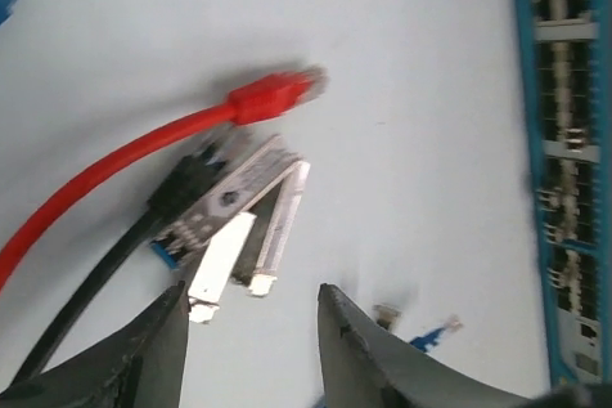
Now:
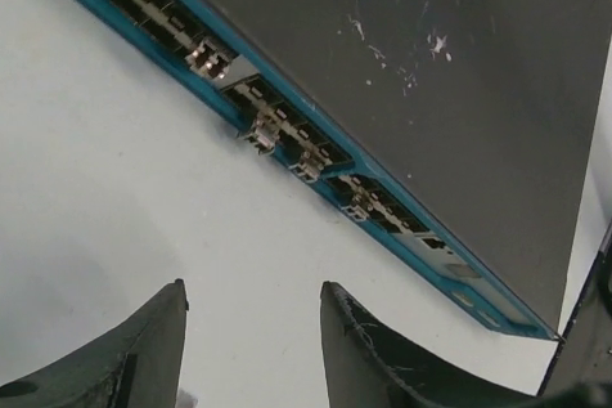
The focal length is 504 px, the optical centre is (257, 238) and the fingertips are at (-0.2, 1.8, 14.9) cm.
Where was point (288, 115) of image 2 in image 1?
[580, 194]
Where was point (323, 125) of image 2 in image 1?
[602, 214]
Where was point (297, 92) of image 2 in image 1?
[610, 186]
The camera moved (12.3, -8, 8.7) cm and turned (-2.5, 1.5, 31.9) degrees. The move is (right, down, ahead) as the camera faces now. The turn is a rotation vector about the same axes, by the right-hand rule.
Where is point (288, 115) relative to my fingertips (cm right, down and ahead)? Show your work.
Same point in image 1: (580, 194)
Lens distortion: small
Without the rotation = (580, 194) rotated by (2.5, -1.5, -31.9) degrees = (489, 13)
Disparity in x = 489 - 288 = 201 px
Pixels from centre = 489 - 257 = 232 px
Depth = (focal length * move right - pixels from centre * move ahead) / disparity = (504 * 12.3 - 232 * 8.7) / 201 = (6199.2 - 2018.4) / 201 = 4180.8 / 201 = 20.8 cm
Right of the camera = (x - centre x) * depth / focal length = (288 - 257) * 20.8 / 504 = 1.3 cm
Down from the camera = (y - centre y) * depth / focal length = (115 - 238) * 20.8 / 504 = -5.1 cm
From the fingertips = (right, down, depth) - fingertips = (1.3, -5.1, 20.8) - (-0.2, 1.8, 14.9) = (1.5, -6.9, 5.9) cm
Between the fingers? no
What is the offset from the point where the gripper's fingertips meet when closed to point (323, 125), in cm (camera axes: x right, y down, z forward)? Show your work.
Same point in image 1: (602, 214)
Lens distortion: small
Without the rotation = (602, 214) rotated by (2.5, -1.5, -31.9) degrees = (517, 19)
Disparity in x = 517 - 323 = 194 px
Pixels from centre = 517 - 257 = 260 px
Depth = (focal length * move right - pixels from centre * move ahead) / disparity = (504 * 12.3 - 260 * 8.7) / 194 = (6199.2 - 2262) / 194 = 3937.2 / 194 = 20.3 cm
Right of the camera = (x - centre x) * depth / focal length = (323 - 257) * 20.3 / 504 = 2.7 cm
Down from the camera = (y - centre y) * depth / focal length = (125 - 238) * 20.3 / 504 = -4.6 cm
From the fingertips = (right, down, depth) - fingertips = (2.7, -4.6, 20.3) - (-0.2, 1.8, 14.9) = (2.9, -6.4, 5.4) cm
Between the fingers? no
